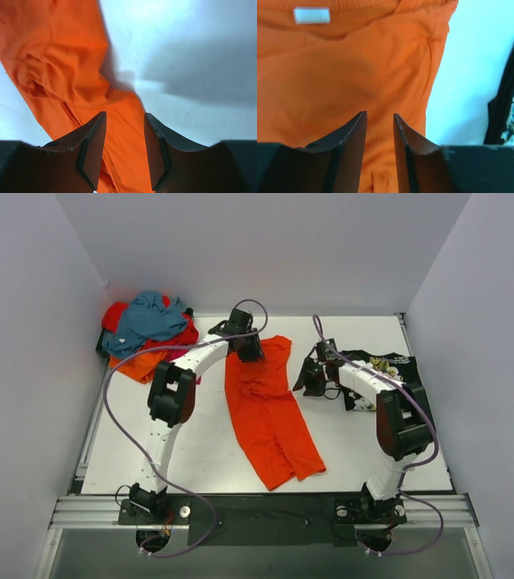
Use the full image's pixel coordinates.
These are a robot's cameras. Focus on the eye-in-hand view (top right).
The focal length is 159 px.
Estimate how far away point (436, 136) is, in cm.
27.0
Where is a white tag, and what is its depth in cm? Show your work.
Pixel: (311, 15)
Opposite edges: (294, 15), (330, 15)
Size in pixels = 330 − 294 = 36 px
True size ≈ 2.8 cm
Distance from the camera = focal length × true size / size in pixels = 159 × 2.8 / 36 = 12.4 cm
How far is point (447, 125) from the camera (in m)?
0.28
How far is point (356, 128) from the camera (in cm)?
10.0
